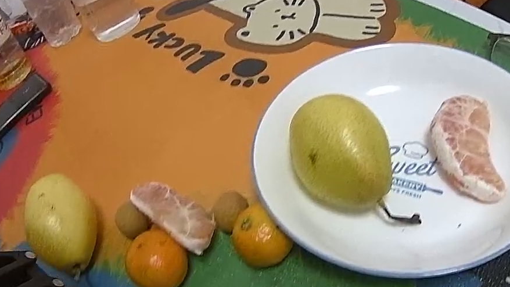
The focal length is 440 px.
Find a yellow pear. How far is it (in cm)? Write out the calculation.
Pixel: (339, 153)
Edges: (331, 94), (347, 213)
Span in pixels = √((347 - 331)² + (213 - 94)²) = 120 px
Physical span ≈ 7.5 cm
Depth = focal length · physical span / span in pixels = 440 · 7.5 / 120 = 27.5 cm
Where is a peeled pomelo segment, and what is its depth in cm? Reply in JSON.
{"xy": [470, 150], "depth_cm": 27.7}
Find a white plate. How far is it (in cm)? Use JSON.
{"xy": [415, 78], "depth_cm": 32.9}
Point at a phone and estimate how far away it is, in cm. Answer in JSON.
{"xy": [5, 121], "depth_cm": 44.9}
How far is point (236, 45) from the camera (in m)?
0.449
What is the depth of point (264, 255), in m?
0.260
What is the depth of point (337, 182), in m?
0.258
